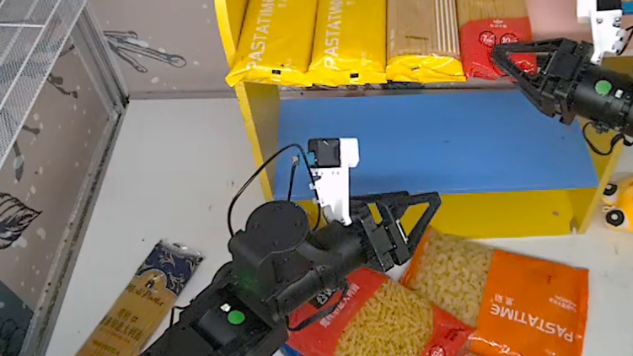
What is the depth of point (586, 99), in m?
0.628
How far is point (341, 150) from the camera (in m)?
0.639
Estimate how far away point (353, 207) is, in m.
0.641
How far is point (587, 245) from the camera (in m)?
1.011
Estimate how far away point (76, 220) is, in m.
1.109
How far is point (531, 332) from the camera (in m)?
0.886
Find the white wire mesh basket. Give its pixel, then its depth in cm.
(15, 50), 86.9 cm
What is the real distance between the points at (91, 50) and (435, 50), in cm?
77.5
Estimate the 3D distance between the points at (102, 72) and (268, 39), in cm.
65.8
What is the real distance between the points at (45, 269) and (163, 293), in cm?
25.2
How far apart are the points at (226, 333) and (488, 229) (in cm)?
57.0
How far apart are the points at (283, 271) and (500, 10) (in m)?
0.395
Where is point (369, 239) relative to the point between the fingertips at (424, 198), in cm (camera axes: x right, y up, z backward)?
-6.1, -3.3, 8.5
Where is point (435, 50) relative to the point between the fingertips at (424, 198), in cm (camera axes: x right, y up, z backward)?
1.1, 16.6, 1.2
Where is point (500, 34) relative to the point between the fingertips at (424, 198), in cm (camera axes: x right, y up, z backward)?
8.5, 18.5, 0.5
